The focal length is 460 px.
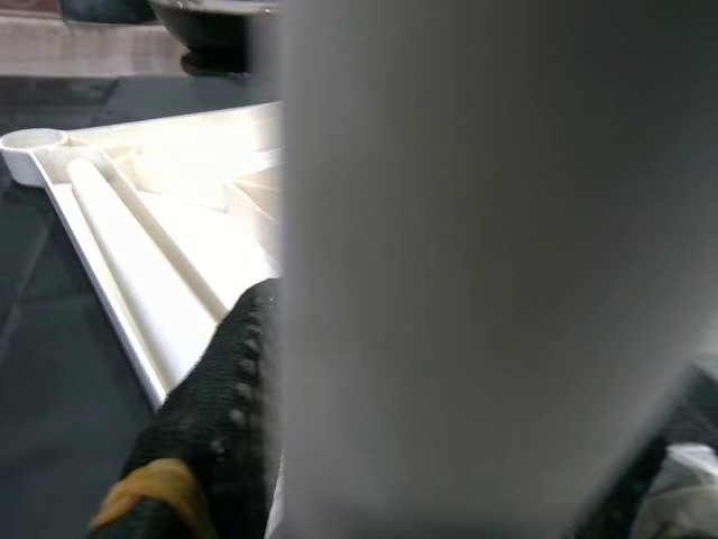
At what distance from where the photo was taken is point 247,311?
7.8cm

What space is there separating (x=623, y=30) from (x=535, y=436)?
5.1 cm

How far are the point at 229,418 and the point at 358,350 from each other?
0.021m

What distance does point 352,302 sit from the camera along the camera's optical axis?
2.42 inches

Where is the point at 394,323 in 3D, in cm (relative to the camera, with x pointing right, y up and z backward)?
(0.4, -0.8, -6.1)

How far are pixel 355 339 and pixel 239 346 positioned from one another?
0.020 metres

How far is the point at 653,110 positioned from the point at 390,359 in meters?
0.041

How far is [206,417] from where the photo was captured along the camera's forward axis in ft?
0.209

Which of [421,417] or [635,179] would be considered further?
[421,417]

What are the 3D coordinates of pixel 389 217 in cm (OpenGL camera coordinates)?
(0.3, 0.6, -5.4)

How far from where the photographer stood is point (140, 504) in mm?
59

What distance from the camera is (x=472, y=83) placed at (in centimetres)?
4.6

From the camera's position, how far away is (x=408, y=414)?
6.4 centimetres

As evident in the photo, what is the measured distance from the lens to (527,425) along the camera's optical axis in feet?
0.205

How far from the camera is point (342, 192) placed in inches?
2.09

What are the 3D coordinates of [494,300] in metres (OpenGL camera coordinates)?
(0.016, -0.004, -0.054)

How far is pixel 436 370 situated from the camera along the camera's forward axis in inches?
2.39

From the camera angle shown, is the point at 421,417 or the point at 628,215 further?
the point at 421,417

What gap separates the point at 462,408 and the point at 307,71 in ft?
0.154
